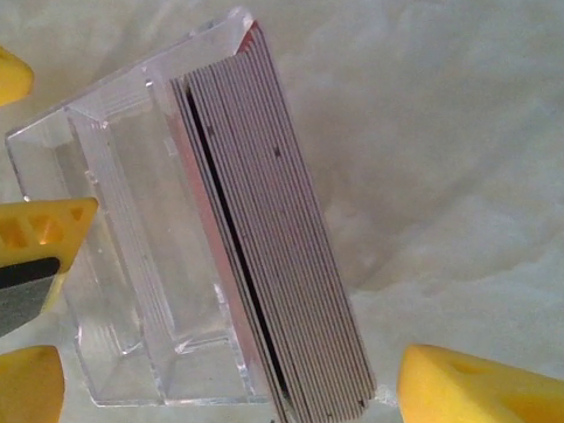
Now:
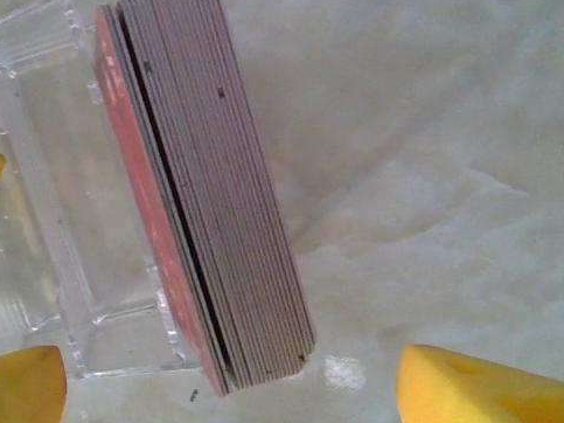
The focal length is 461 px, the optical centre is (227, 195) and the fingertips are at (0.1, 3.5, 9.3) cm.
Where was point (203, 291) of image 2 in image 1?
[264, 333]
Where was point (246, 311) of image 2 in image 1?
[305, 355]
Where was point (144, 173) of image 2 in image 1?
[210, 224]
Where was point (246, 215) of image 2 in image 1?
[304, 263]
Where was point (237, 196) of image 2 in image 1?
[294, 246]
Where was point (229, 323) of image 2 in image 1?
[289, 365]
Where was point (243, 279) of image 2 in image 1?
[301, 324]
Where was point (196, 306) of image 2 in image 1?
[257, 347]
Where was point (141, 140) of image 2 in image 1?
[206, 196]
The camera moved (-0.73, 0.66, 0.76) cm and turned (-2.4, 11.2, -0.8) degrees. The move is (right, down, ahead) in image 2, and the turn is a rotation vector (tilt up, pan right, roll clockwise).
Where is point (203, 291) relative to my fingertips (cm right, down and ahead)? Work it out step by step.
Same point in image 1: (264, 333)
Lens distortion: small
Without the rotation = (264, 333) rotated by (2.4, -11.2, 0.8) degrees = (172, 313)
Parallax in x = 172 - 203 = -31 px
Pixels from centre = 172 - 227 = -55 px
Depth = (focal length * move right - pixels from centre * move ahead) / parallax = (461 * (-0.73) - (-55) * 0.76) / (-31) = (-336.53 - (-41.8)) / (-31) = -294.73 / (-31) = 9.5 cm
Right of the camera = (x - centre x) * depth / focal length = (203 - 227) * 9.5 / 461 = -0.5 cm
Down from the camera = (y - centre y) * depth / focal length = (291 - 195) * 9.5 / 461 = 2.0 cm
From the fingertips = (right, down, depth) - fingertips = (-0.5, 2.0, 9.5) - (0.1, 3.5, 9.3) = (-0.6, -1.5, 0.2) cm
Between the fingers? maybe
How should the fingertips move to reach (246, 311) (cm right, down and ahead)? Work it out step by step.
Same point in image 1: (305, 355)
Lens distortion: small
Without the rotation = (305, 355) rotated by (2.4, -11.2, 0.8) degrees = (212, 332)
Parallax in x = 212 - 246 = -34 px
Pixels from centre = 212 - 227 = -15 px
Depth = (focal length * move right - pixels from centre * move ahead) / parallax = (461 * (-0.73) - (-15) * 0.76) / (-34) = (-336.53 - (-11.4)) / (-34) = -325.13 / (-34) = 9.6 cm
Right of the camera = (x - centre x) * depth / focal length = (246 - 227) * 9.6 / 461 = 0.4 cm
Down from the camera = (y - centre y) * depth / focal length = (311 - 195) * 9.6 / 461 = 2.4 cm
From the fingertips = (right, down, depth) - fingertips = (0.4, 2.4, 9.6) - (0.1, 3.5, 9.3) = (0.3, -1.1, 0.3) cm
Between the fingers? maybe
